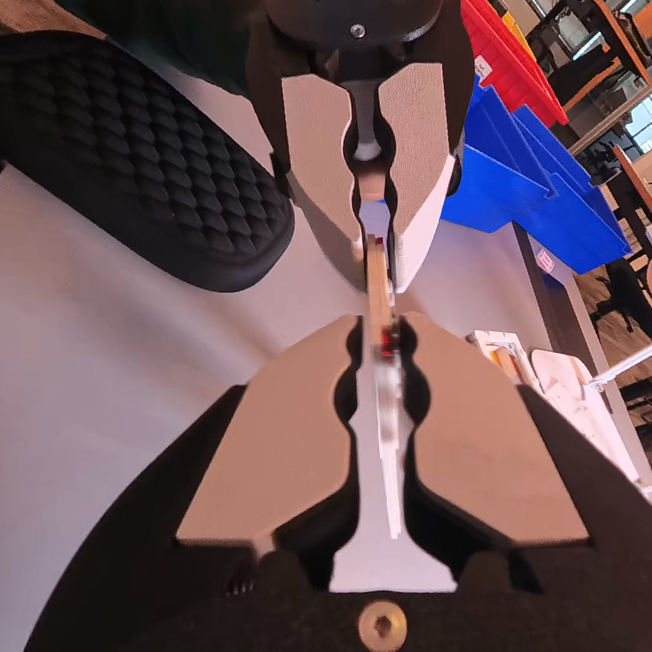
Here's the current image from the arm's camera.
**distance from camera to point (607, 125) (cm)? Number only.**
440.1

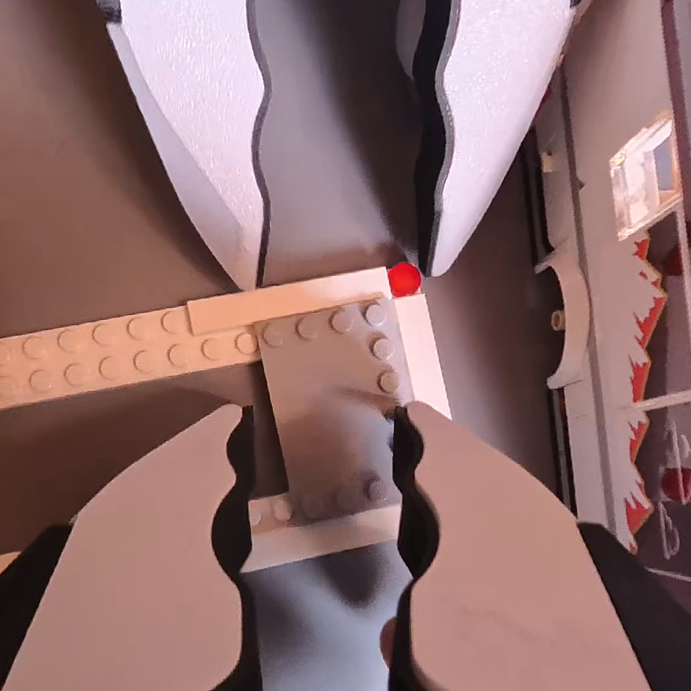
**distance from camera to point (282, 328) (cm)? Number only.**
15.3

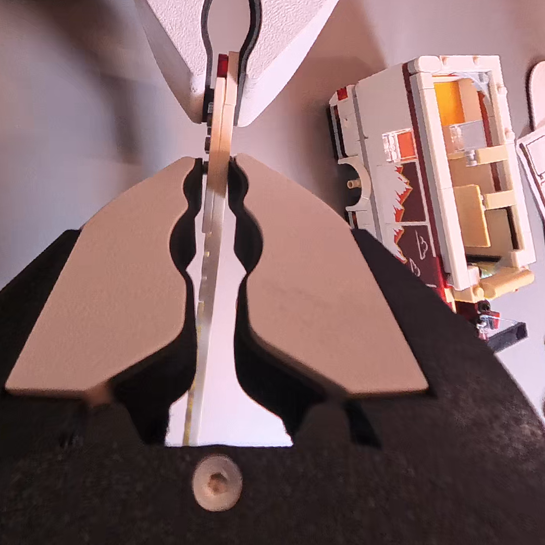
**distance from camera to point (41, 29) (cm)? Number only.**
15.9

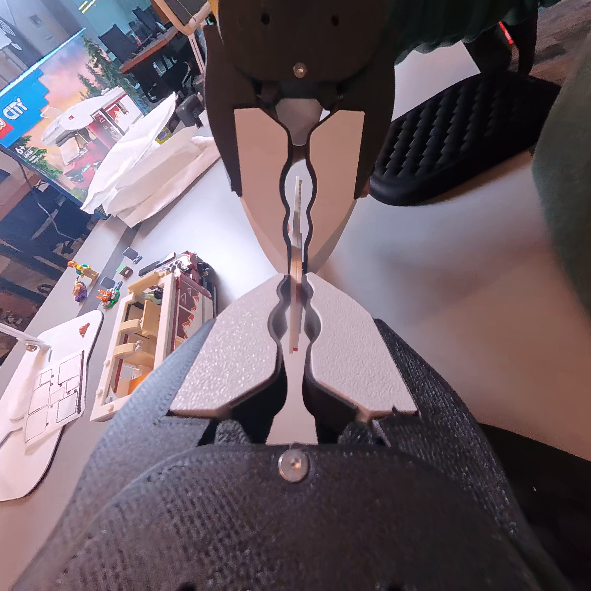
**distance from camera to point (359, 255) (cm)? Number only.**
24.1

